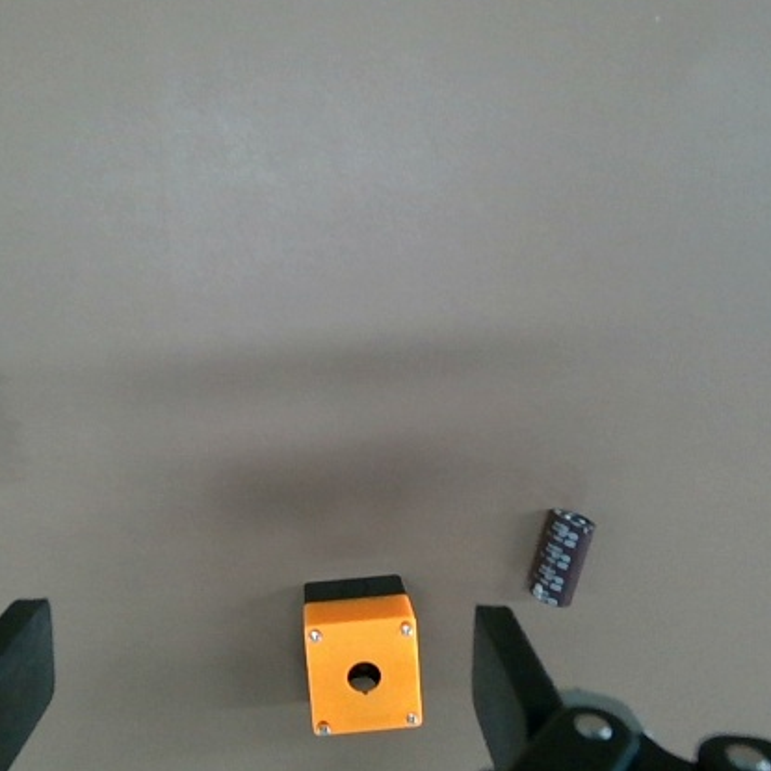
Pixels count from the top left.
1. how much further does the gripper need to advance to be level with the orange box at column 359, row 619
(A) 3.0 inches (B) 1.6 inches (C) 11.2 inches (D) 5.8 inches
C
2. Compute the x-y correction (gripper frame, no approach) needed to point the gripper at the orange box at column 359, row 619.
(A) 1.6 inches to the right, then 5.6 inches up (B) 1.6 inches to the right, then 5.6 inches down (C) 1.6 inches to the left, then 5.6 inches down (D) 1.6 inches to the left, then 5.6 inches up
B
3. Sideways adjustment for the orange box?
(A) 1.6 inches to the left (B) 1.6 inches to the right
B
